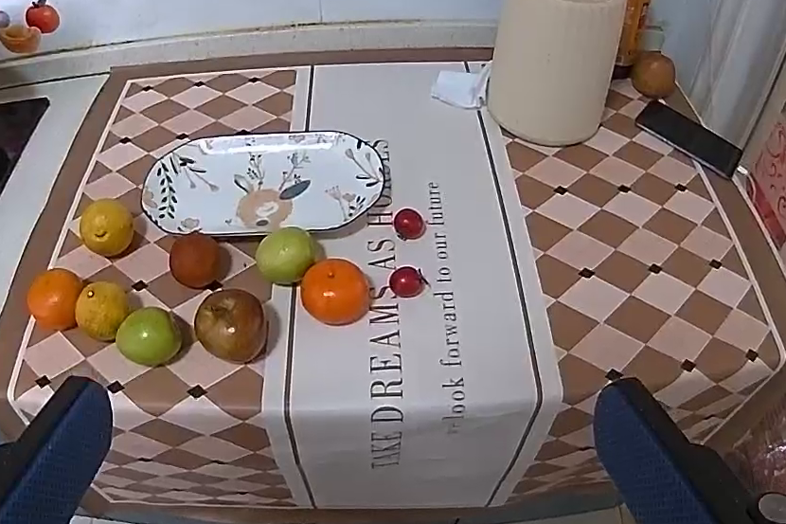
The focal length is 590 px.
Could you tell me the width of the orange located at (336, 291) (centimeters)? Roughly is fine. around 6 centimeters
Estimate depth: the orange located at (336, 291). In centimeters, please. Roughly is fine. around 52 centimeters
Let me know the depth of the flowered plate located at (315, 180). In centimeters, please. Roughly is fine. around 66 centimeters
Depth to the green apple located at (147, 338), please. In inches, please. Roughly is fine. around 20 inches
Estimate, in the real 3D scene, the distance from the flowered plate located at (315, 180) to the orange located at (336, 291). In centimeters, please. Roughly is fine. around 18 centimeters
